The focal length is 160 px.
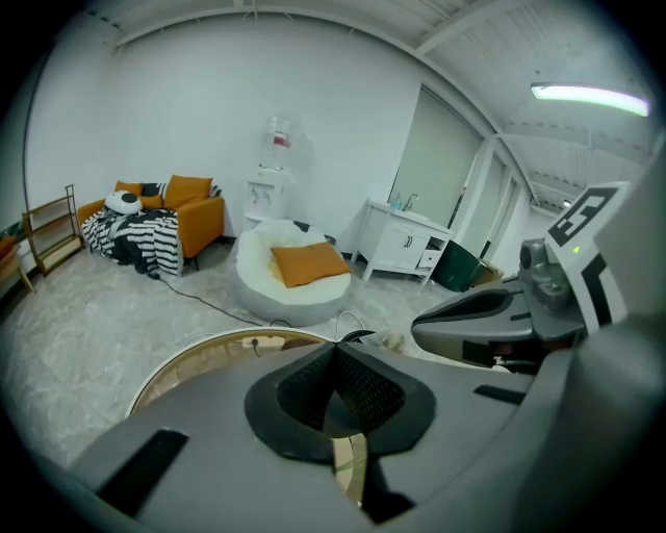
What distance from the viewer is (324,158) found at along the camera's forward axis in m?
1.407

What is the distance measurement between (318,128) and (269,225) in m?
1.084

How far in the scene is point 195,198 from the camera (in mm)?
1107

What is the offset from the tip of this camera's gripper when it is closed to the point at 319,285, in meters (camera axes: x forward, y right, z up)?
(0.961, -0.111, -0.088)

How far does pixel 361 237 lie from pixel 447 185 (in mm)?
1639

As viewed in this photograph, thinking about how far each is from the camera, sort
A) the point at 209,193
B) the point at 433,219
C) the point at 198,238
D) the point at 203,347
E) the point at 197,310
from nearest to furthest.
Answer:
the point at 203,347 < the point at 197,310 < the point at 198,238 < the point at 209,193 < the point at 433,219

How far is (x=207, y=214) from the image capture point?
112.9cm

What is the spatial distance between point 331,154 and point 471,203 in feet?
7.757

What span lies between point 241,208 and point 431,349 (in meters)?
1.848

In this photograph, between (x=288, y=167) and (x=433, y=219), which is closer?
(x=288, y=167)

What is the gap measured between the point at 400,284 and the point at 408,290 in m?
0.124

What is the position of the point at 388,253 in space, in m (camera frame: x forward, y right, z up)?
(1.567, 0.551, 0.121)

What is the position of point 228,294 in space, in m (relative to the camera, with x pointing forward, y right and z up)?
(1.010, -0.775, -0.210)

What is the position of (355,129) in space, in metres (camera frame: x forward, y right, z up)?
(1.307, 0.208, 1.385)

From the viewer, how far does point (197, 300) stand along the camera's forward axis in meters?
0.867

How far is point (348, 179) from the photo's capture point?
156.2 centimetres

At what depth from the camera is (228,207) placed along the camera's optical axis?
4.671 feet

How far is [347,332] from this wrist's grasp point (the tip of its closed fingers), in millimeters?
1001

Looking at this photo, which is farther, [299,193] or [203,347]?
[299,193]

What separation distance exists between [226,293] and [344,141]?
175.0cm

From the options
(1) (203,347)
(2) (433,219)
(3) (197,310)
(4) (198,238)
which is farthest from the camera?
(2) (433,219)

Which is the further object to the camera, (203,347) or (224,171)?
(224,171)

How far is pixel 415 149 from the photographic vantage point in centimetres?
157.9

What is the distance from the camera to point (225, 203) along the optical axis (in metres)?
1.394

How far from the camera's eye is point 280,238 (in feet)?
4.029

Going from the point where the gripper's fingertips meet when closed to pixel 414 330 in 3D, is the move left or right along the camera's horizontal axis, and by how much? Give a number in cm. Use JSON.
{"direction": "right", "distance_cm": 6.4}

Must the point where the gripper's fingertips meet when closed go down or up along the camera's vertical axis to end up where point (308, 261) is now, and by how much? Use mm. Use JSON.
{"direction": "up", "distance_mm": 79}
